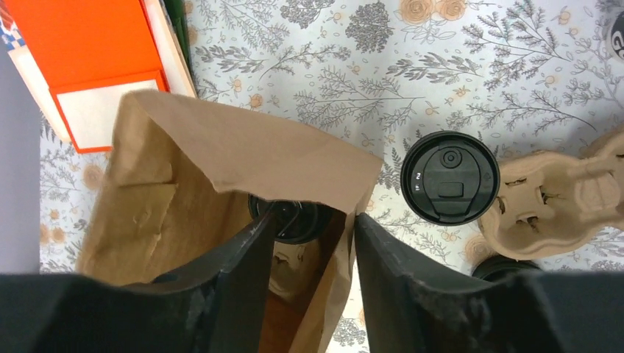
Q: Measure the width of the black lid @ <449, 170> from the image. I need it in metres.
A: 0.087 meters
